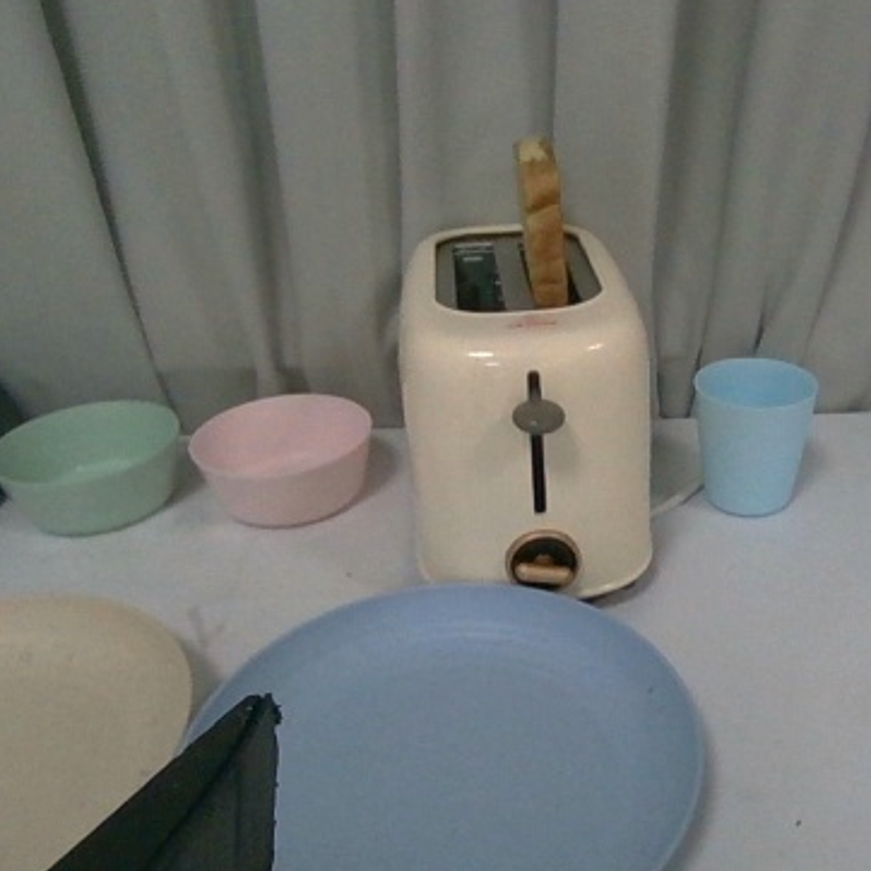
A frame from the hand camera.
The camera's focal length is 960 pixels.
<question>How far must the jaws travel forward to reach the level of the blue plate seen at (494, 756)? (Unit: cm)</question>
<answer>24.4 centimeters</answer>
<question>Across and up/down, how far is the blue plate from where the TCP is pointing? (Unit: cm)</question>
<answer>left by 3.5 centimeters / down by 26.0 centimeters</answer>
